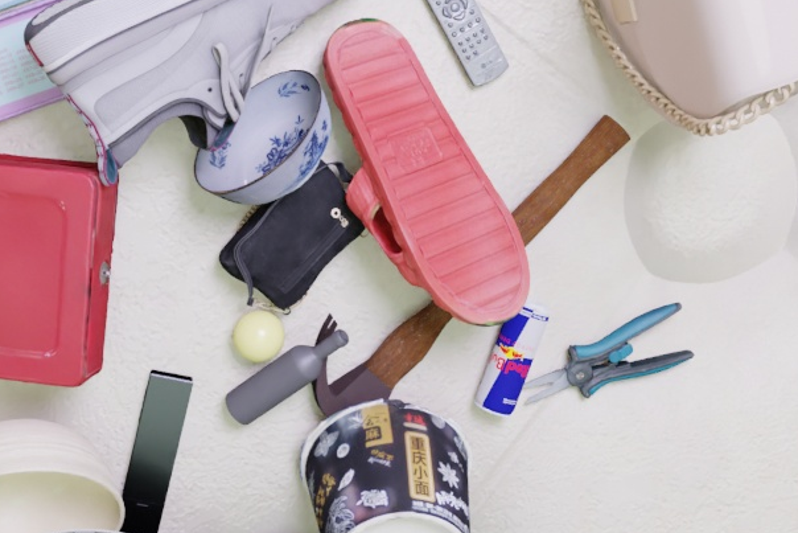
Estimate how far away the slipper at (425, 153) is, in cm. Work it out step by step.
Opposite edges: (330, 36), (503, 322)
True size across the line of sight ≈ 24.9 cm
Apparent size = √((503 − 330)² + (322 − 36)²) = 334 px
Focal length ≈ 1210 px
Distance = focal length × true size ÷ apparent size = 1210 × 24.9 ÷ 334 = 90.2 cm
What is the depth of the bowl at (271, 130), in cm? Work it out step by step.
Opposite edges: (316, 78), (216, 196)
True size across the line of sight ≈ 11.2 cm
Apparent size = √((316 − 216)² + (196 − 78)²) = 155 px
Distance = focal length × true size ÷ apparent size = 1210 × 11.2 ÷ 155 = 87.4 cm
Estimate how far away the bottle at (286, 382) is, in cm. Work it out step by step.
Opposite edges: (229, 413), (347, 335)
True size across the line of sight ≈ 10.9 cm
Apparent size = √((347 − 229)² + (413 − 335)²) = 141 px
Distance = focal length × true size ÷ apparent size = 1210 × 10.9 ÷ 141 = 93.5 cm
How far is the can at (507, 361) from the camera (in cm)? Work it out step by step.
Opposite edges: (530, 304), (491, 414)
True size across the line of sight ≈ 9.3 cm
Apparent size = √((530 − 491)² + (414 − 304)²) = 117 px
Distance = focal length × true size ÷ apparent size = 1210 × 9.3 ÷ 117 = 96.2 cm
